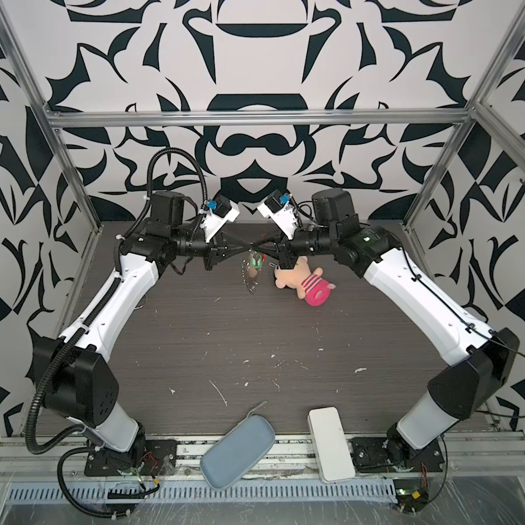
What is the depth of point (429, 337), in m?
0.492
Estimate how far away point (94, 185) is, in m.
1.158
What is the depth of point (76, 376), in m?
0.431
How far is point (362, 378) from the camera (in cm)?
87.6
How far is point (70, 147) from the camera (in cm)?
104.0
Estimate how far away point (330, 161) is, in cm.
110.6
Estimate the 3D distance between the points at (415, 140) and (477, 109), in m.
0.177
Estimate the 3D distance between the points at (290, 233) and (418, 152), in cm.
69.9
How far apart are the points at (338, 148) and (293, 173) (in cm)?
16.4
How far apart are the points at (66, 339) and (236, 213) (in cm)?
36.1
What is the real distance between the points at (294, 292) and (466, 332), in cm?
57.5
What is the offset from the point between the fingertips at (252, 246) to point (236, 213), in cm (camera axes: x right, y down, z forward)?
-3.4, -6.4, -7.9
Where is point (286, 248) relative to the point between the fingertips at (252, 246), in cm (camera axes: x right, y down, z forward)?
6.3, 0.6, -8.8
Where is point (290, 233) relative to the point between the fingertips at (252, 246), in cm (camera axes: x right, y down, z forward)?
7.2, -2.4, -8.0
